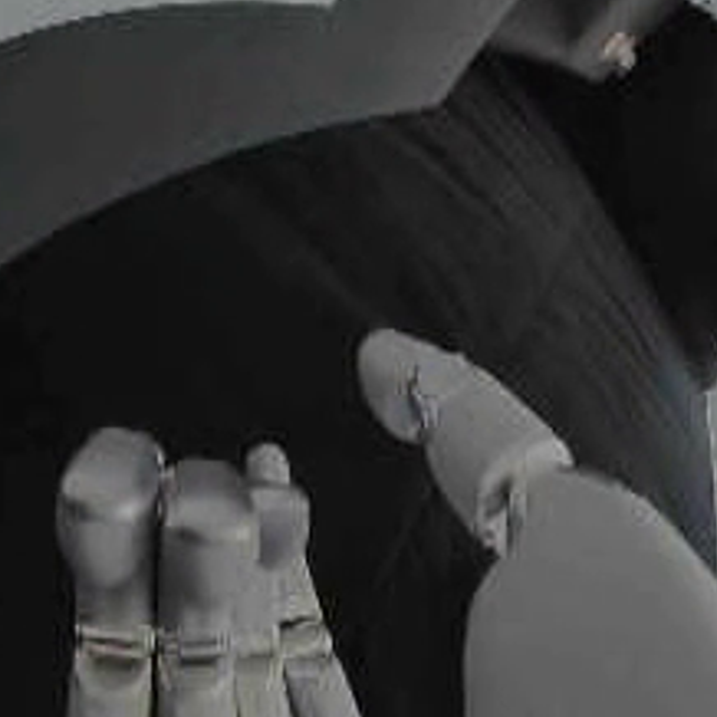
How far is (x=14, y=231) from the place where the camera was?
24.8 cm

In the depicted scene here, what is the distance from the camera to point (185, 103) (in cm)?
32.1

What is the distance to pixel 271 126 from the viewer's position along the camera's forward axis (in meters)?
0.45

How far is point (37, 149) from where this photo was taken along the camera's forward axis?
0.744ft

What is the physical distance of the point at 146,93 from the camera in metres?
0.28

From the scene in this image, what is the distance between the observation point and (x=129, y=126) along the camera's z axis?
0.29 meters

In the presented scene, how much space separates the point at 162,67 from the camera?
275 mm

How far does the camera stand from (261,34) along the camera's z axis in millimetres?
331

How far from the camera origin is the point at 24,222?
9.89 inches

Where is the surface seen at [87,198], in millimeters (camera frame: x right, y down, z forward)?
(-196, -105, 296)
